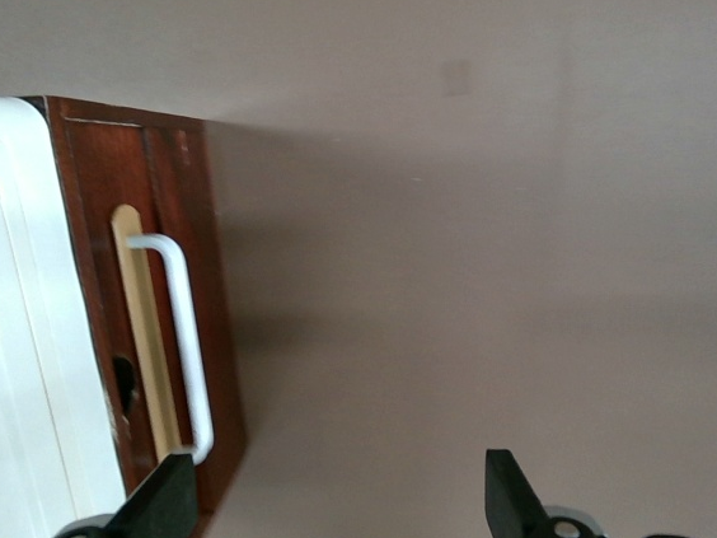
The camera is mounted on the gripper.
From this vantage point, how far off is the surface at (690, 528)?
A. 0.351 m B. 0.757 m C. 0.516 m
C
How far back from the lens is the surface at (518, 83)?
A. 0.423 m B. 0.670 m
A
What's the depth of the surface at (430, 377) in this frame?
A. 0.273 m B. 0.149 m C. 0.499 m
C
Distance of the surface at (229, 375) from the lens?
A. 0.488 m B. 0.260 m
A
